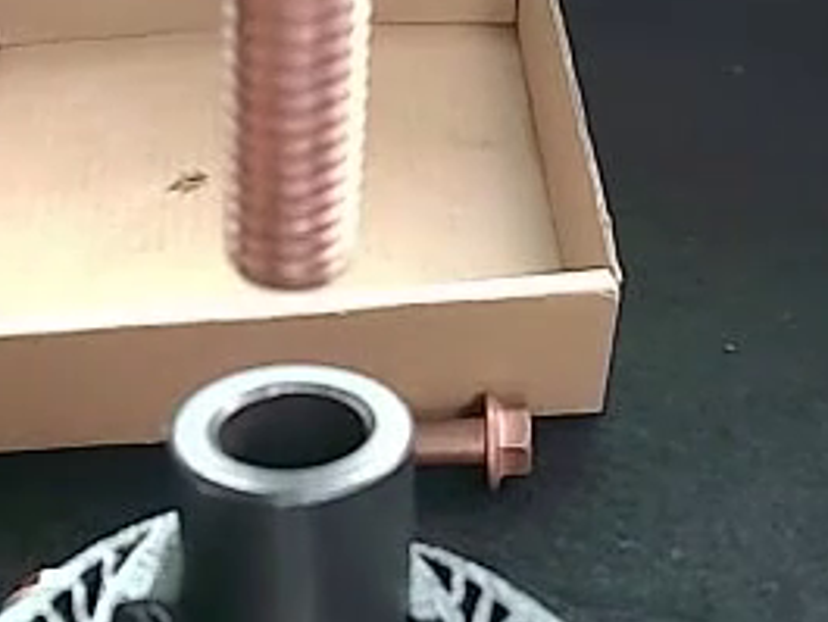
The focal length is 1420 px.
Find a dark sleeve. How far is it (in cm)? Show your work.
Position in the image: (292, 604)
Edges: (179, 604), (410, 604)
Size in the image = 410 - 179 = 231 px
Actual size ≈ 1.9 cm
Distance from the camera = focal length · actual size / size in the image = 1420 · 1.9 / 231 = 11.7 cm
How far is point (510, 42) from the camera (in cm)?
39.7
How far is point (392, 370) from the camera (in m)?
0.296
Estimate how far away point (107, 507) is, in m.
0.306
